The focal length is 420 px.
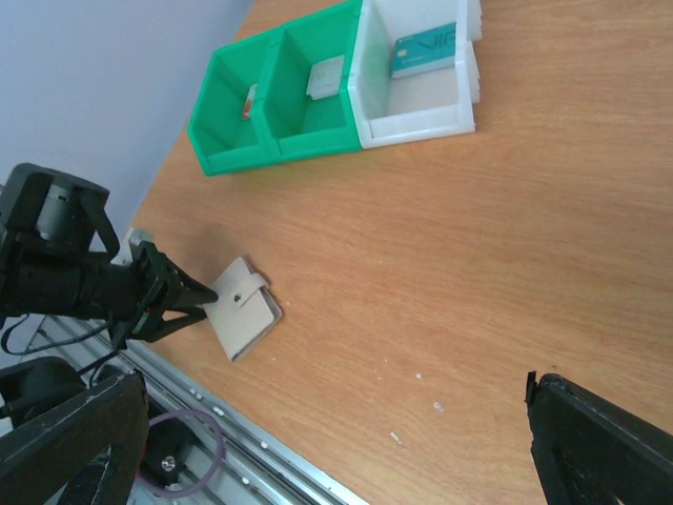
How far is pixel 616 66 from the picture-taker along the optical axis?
0.381 m

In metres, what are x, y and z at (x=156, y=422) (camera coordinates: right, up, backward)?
(-0.197, -0.192, -0.455)

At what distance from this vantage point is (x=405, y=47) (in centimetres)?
49.6

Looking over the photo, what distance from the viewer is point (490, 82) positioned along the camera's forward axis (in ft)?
1.446

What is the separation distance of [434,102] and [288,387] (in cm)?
34.5

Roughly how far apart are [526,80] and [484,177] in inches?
4.58

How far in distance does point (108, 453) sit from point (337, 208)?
407 mm

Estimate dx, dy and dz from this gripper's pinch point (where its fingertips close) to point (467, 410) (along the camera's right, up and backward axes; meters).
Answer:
(0.108, -0.097, -0.237)

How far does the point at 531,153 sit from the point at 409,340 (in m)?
0.211

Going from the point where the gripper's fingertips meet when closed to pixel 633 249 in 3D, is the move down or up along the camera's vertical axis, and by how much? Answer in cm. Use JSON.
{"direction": "up", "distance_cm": 3.3}

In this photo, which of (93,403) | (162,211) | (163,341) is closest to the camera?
(93,403)

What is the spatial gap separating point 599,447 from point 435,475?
29.8cm

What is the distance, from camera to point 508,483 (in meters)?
0.301

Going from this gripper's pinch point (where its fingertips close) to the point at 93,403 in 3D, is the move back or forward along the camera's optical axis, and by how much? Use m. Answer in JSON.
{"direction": "back", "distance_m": 0.019}

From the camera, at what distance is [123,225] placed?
0.729 metres

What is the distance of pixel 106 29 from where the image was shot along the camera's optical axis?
0.637 m

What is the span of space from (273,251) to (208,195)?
0.170 m

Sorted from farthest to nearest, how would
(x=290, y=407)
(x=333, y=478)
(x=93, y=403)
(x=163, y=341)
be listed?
(x=163, y=341) → (x=290, y=407) → (x=333, y=478) → (x=93, y=403)

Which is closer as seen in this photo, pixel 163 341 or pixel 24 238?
pixel 24 238

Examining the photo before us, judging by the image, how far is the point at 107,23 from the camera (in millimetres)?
637

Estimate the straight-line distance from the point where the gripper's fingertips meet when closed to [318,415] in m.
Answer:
0.322

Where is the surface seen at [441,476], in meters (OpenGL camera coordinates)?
(0.085, -0.179, -0.324)

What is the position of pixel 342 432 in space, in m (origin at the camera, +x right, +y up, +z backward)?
(0.008, -0.167, -0.374)

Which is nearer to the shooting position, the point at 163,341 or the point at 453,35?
the point at 453,35

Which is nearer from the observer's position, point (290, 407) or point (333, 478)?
point (333, 478)

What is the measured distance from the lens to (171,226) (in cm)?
61.3

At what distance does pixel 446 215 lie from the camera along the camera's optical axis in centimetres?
40.7
